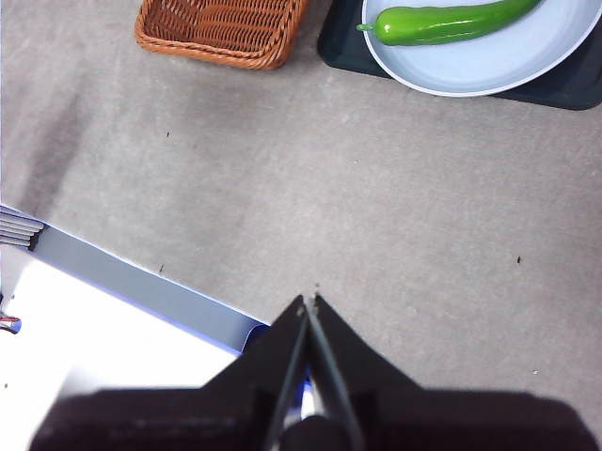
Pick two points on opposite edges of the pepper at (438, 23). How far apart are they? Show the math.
True span: about 13.6 cm
Edges: (356, 29), (517, 19)
Span in pixels = sqrt((517 - 356)^2 + (29 - 19)^2) = 161 px
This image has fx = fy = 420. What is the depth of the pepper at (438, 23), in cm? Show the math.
Distance = focal length * true span / span in pixels = 420 * 13.6 / 161 = 35.5 cm
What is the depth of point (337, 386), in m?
0.084
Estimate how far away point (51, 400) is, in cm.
47.4
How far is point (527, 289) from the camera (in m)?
0.330
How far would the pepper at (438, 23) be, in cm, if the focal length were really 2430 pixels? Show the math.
Distance = focal length * true span / span in pixels = 2430 * 13.6 / 161 = 205.3 cm
